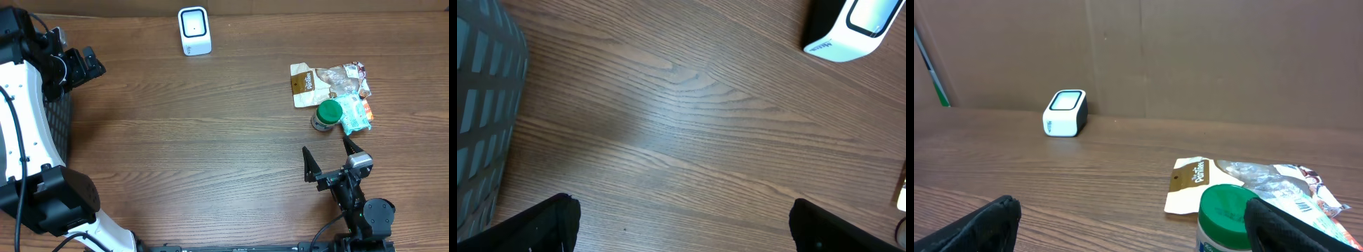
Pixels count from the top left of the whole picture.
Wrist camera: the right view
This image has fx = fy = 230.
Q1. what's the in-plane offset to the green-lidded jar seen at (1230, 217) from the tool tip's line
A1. 88 mm right and 97 mm down

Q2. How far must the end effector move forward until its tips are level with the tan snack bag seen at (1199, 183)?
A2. 199 mm

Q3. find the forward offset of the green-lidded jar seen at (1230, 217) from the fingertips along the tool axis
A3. 87 mm

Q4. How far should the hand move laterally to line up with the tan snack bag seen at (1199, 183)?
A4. 91 mm right

